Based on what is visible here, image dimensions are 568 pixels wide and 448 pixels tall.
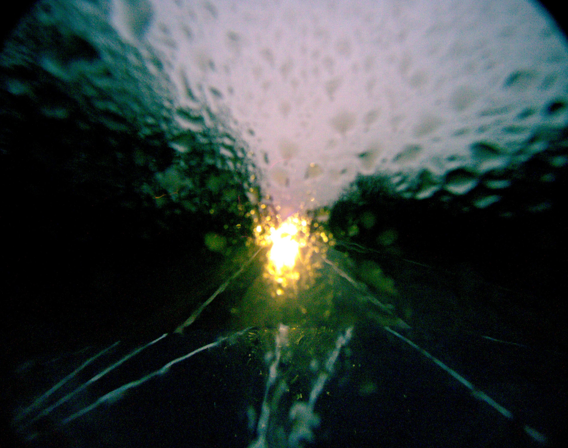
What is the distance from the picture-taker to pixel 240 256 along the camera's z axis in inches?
451

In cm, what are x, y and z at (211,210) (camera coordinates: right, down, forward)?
(-868, -181, 2345)

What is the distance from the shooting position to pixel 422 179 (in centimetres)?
2543

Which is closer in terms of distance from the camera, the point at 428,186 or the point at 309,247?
the point at 309,247

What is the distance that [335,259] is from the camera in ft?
30.0

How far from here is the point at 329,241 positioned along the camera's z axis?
61.4 feet

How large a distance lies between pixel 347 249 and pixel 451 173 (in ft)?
86.0

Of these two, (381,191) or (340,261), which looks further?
(381,191)

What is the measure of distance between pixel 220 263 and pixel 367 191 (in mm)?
31036

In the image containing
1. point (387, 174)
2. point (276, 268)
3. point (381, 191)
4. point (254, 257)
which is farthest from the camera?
point (387, 174)

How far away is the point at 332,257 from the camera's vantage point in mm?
9944

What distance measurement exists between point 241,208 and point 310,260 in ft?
116

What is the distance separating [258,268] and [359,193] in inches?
1103

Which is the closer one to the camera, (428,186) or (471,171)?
(428,186)

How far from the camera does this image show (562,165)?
38.8 ft

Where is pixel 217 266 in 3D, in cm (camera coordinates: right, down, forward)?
(-311, 185, 922)

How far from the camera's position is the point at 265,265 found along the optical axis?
8.41 m

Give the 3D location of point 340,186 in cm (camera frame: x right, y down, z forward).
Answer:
(1000, -710, 3574)

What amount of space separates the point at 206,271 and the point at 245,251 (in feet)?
18.1

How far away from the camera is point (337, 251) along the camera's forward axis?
11865mm

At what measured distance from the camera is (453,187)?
26.3 metres

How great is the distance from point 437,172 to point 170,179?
28.2m

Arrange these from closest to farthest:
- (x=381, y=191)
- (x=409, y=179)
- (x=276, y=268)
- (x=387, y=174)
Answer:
(x=276, y=268), (x=409, y=179), (x=381, y=191), (x=387, y=174)
